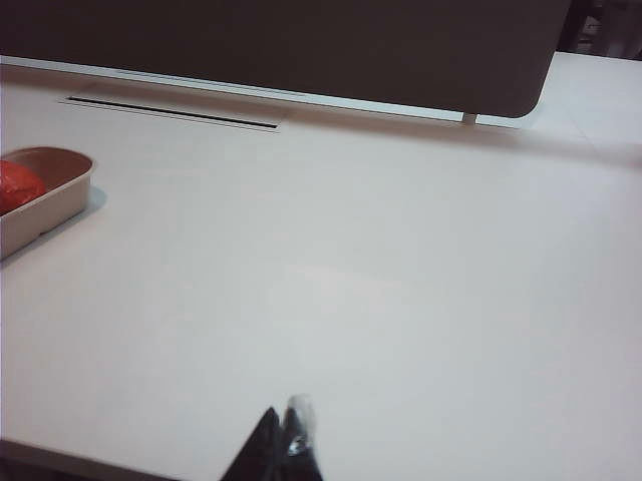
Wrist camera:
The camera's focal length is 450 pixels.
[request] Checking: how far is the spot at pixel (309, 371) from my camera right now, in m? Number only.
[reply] 0.354
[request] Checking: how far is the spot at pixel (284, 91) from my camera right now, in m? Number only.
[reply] 0.879
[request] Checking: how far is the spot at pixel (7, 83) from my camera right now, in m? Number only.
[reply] 0.852
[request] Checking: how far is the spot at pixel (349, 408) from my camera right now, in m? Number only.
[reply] 0.329
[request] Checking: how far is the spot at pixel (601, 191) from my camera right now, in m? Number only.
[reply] 0.650
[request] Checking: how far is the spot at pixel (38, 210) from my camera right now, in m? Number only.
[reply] 0.440
